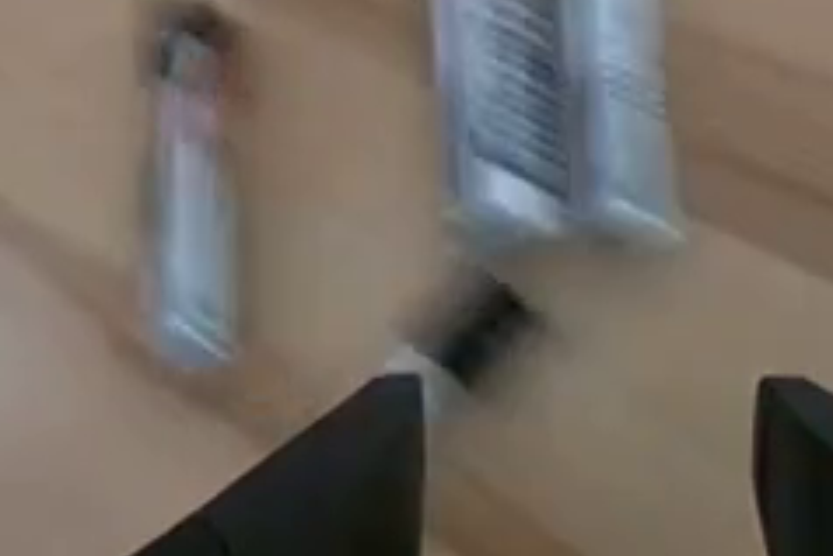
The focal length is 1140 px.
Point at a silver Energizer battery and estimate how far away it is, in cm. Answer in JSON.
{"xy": [190, 278], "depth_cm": 14.0}
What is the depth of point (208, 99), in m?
0.15
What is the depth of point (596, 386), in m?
0.13
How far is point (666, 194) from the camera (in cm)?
13.4
